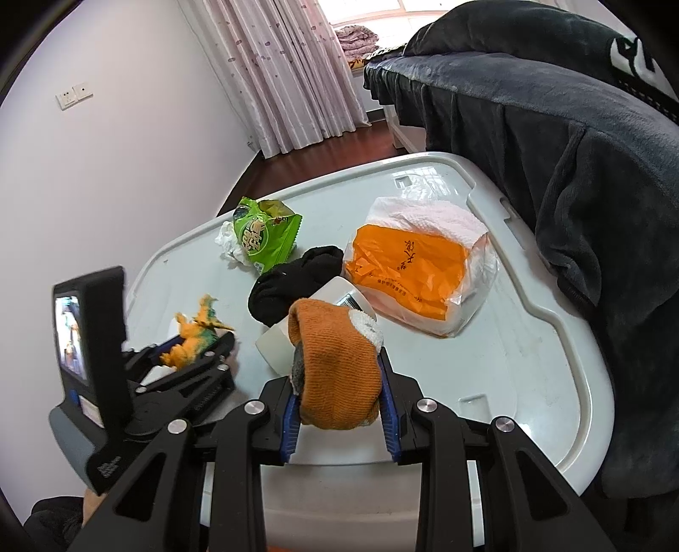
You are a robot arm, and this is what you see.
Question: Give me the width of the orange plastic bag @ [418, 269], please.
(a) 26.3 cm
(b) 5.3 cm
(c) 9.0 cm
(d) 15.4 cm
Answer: b

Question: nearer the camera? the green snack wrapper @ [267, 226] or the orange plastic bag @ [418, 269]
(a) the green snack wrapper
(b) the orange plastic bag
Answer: b

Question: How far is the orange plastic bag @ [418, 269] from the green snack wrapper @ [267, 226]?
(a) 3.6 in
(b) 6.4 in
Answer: b

